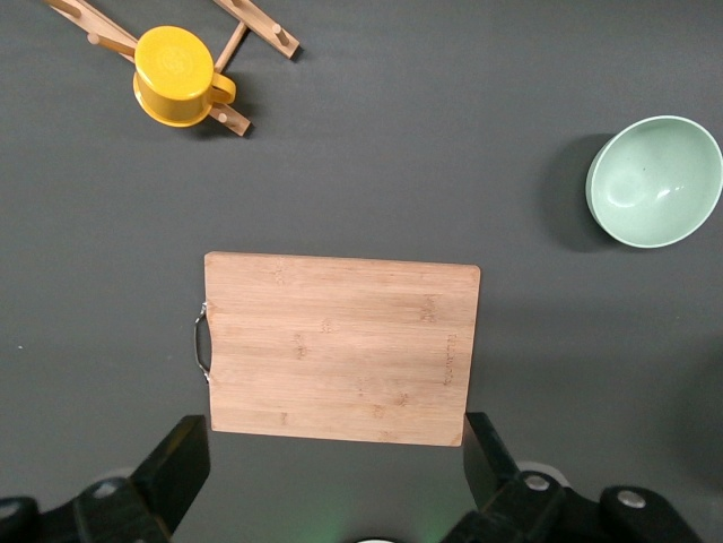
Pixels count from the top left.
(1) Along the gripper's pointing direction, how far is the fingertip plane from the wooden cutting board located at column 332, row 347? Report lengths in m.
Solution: 0.376 m in the pointing direction.
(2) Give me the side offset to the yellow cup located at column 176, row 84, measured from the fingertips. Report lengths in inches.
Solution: Just about 6.3 in to the left.
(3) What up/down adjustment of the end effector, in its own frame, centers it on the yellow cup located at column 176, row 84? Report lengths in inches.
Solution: Shift 8.5 in up.
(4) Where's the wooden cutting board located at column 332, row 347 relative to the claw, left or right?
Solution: Left!
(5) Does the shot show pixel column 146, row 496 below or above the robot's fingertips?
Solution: Pixel column 146, row 496 appears below the robot's fingertips in the shot.
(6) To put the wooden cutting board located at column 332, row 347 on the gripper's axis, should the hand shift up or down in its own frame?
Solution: You'd move down.
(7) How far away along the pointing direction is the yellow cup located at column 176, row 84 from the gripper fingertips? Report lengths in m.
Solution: About 0.249 m along the axis.
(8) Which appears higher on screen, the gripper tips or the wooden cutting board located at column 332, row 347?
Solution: In the photo, the wooden cutting board located at column 332, row 347 appears higher than the gripper tips.
